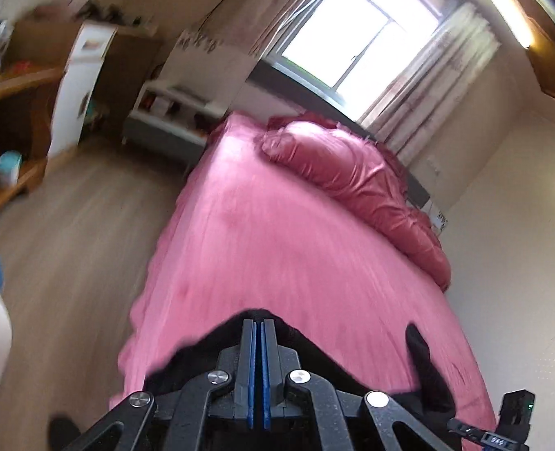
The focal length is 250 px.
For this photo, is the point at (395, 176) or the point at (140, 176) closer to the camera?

The point at (140, 176), by the look of it.

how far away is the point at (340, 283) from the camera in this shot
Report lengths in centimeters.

It's roughly 59.3 centimetres from the lens.

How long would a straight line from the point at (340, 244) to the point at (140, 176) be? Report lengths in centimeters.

Just about 109.7 centimetres.

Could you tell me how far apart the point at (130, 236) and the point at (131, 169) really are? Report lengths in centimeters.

About 52.8 centimetres apart.

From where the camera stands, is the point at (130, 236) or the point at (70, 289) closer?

Closer: the point at (70, 289)

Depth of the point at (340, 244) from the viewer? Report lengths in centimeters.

Somewhere near 78.6 centimetres.

